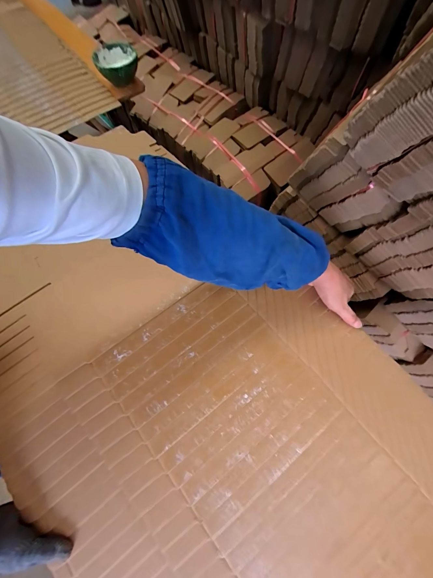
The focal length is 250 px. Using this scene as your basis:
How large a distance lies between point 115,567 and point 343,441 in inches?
14.26

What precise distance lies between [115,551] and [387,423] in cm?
43.1

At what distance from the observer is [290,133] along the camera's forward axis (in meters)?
1.102

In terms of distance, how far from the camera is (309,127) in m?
1.065

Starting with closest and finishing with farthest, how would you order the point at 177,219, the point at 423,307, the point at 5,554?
the point at 177,219, the point at 5,554, the point at 423,307

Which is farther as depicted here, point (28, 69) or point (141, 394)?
point (28, 69)

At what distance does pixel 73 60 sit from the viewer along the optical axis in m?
0.821

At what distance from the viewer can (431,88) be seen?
268 millimetres

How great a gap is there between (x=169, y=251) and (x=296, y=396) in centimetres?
28.7

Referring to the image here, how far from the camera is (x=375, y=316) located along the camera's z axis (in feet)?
2.538

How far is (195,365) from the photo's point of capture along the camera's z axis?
38.8cm

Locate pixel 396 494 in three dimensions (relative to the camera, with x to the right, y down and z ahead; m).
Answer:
(0.253, 0.288, 0.344)

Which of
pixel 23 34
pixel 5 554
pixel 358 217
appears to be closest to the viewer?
pixel 5 554

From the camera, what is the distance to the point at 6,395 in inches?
16.09

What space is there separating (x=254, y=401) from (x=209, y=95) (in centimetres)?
137.0

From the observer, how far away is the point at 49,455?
37.6cm

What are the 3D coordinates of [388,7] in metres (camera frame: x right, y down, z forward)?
(0.440, -0.718, 0.627)

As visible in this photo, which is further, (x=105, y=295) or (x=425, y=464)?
(x=105, y=295)

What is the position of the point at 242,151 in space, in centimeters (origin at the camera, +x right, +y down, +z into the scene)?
(11.4, -60.4, 107.8)

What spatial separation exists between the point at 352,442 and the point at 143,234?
403 millimetres

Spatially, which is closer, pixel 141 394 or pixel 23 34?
pixel 141 394

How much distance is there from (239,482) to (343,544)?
0.526 feet

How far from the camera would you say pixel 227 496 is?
0.337m
